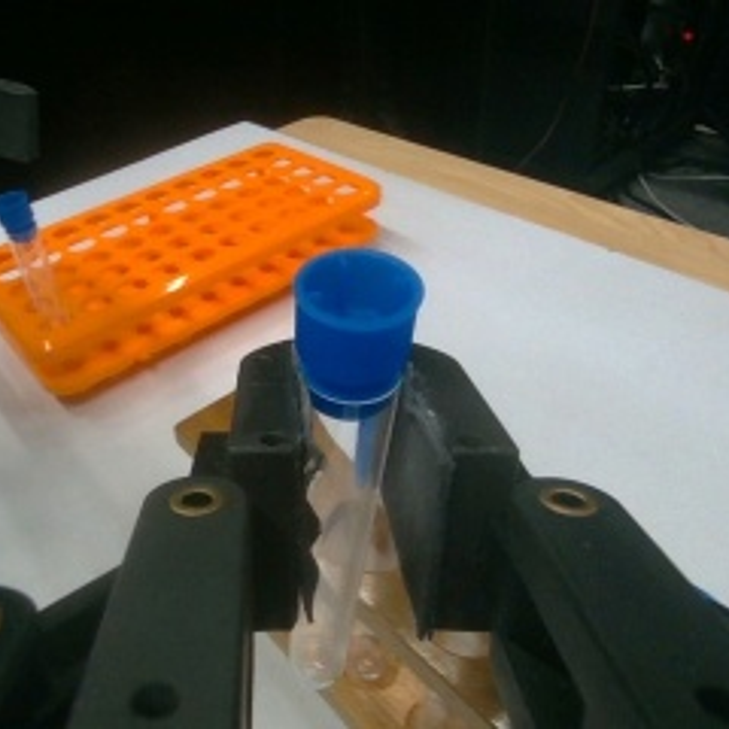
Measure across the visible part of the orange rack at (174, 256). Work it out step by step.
Physical size ≈ 24.2 cm
Edge pixels: (4, 335), (375, 183)
Apparent size = sqrt((375 - 4)^2 + (335 - 183)^2) = 401 px
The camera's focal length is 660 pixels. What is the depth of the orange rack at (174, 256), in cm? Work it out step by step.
Distance from the camera = focal length * physical size / apparent size = 660 * 24.2 / 401 = 39.8 cm
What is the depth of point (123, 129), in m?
1.192
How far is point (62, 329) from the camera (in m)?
0.333
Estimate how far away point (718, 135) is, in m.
1.965
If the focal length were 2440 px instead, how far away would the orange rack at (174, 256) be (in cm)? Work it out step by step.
Distance from the camera = focal length * physical size / apparent size = 2440 * 24.2 / 401 = 147.3 cm
